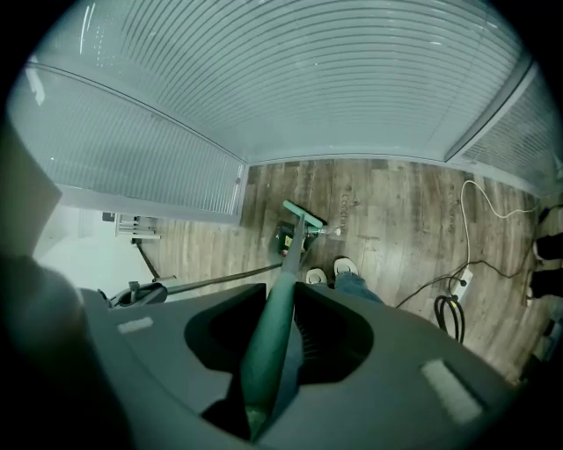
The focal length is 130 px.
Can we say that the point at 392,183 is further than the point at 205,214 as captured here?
No

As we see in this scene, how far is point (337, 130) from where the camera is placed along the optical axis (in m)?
0.503

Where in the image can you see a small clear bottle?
[333,231]

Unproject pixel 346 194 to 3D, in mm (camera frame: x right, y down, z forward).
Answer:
(336, -138, 646)

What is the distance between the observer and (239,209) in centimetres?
93.5

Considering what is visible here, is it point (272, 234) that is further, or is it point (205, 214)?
point (272, 234)

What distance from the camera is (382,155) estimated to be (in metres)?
0.550

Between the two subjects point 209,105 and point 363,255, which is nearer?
point 209,105

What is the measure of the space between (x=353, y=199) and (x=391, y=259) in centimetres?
35.4

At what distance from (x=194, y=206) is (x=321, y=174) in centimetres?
73.3

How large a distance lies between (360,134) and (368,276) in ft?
2.211

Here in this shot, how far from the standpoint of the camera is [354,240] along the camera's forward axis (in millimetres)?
607

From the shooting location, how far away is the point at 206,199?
717 millimetres

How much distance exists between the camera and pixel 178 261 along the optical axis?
1390mm

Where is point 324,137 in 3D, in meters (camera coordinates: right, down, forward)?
(0.208, -0.411, 0.574)

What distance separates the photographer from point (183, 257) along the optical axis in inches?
52.18

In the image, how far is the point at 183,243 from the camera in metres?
1.343

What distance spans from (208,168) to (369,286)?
107.9cm
